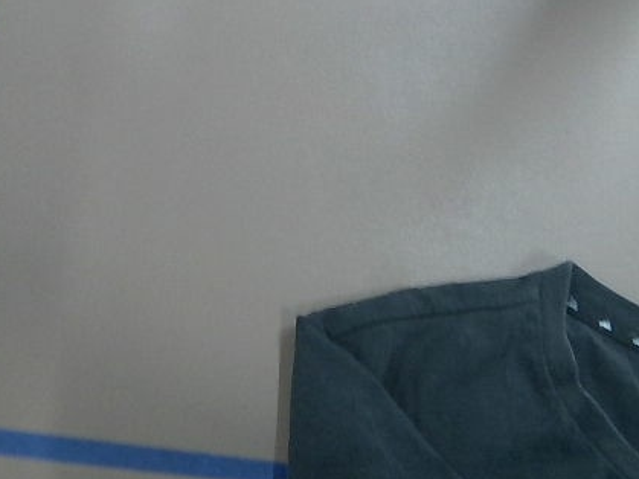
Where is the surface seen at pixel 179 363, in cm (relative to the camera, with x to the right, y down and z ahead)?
(-6.2, 5.5, 31.5)

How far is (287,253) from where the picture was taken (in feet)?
1.14

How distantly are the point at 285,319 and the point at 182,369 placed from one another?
0.176 ft

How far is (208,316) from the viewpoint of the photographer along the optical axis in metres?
0.33

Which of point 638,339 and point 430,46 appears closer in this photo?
point 638,339

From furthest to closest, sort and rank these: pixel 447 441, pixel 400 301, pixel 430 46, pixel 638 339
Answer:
1. pixel 430 46
2. pixel 638 339
3. pixel 400 301
4. pixel 447 441

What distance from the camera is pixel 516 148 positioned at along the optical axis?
1.343ft

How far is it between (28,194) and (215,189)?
0.281 ft

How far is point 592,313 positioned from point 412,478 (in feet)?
0.44

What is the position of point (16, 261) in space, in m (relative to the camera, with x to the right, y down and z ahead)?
(-0.133, 0.010, 0.312)

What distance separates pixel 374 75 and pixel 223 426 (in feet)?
0.69

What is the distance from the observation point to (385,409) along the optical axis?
322 millimetres

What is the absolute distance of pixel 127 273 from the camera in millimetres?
323

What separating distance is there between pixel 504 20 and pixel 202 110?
0.20 metres

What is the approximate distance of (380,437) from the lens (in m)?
0.32

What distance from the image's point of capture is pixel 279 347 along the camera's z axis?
33.0 centimetres

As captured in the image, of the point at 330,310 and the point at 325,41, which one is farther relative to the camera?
the point at 325,41

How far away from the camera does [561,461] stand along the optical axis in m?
0.33

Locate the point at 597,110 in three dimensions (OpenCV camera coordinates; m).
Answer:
(0.171, -0.079, 0.436)

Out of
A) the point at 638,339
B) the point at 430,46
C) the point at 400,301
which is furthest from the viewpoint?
the point at 430,46

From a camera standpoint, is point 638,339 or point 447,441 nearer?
point 447,441

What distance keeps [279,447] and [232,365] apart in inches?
1.65

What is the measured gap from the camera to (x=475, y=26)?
43.4 cm
